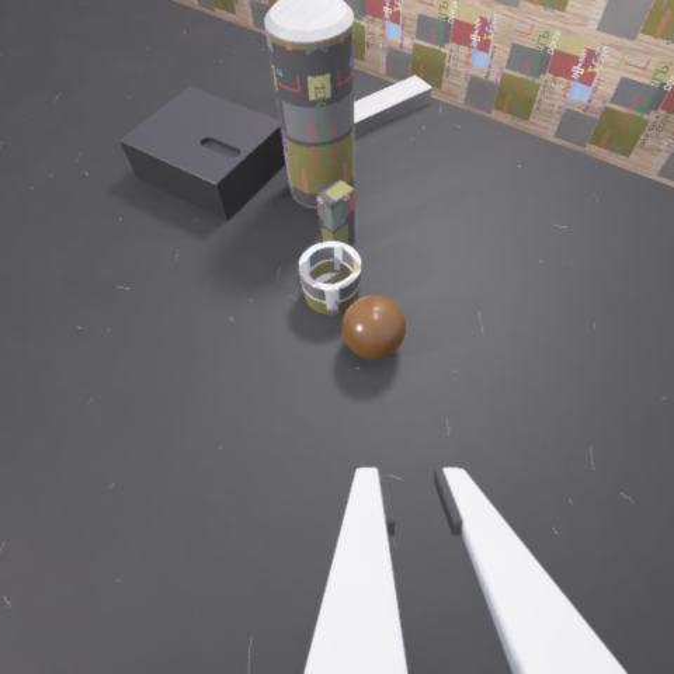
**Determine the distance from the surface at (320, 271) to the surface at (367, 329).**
Roughly 7.9 centimetres.

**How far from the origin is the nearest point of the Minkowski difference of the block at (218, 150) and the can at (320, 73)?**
Roughly 1.8 centimetres.

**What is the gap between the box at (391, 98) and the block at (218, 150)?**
Roughly 6.1 centimetres.

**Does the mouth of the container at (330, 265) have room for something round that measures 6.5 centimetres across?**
No.

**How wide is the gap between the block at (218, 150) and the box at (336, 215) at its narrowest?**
Roughly 7.9 centimetres.

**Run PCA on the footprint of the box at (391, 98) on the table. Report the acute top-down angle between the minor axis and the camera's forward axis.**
Roughly 34°.

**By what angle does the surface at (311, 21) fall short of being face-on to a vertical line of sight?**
Roughly 0°.

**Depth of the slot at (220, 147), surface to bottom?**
Roughly 0.4 centimetres.

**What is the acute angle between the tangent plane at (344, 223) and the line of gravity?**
Roughly 0°.

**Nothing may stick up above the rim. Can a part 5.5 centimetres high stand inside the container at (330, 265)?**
No.

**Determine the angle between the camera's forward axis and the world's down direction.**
Roughly 32°.

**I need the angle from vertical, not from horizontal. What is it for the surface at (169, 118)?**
Roughly 90°.

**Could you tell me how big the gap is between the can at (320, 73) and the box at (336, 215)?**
Roughly 2.5 centimetres.

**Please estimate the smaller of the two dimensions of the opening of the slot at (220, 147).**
Roughly 1.1 centimetres.

